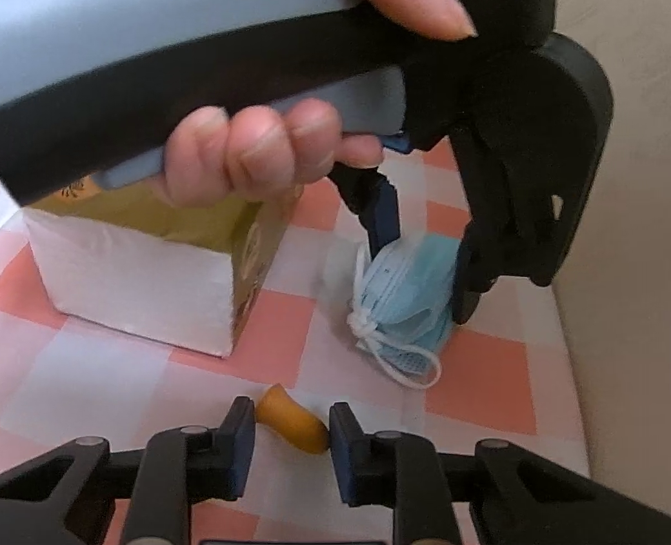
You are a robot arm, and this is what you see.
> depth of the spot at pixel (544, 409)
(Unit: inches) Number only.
8.2
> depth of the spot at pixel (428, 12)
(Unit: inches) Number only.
3.7
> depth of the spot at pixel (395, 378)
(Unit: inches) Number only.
8.1
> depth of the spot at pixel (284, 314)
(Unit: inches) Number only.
9.0
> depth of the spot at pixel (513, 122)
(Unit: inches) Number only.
4.9
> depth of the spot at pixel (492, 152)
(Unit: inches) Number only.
5.5
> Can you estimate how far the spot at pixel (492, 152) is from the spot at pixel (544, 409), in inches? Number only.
5.2
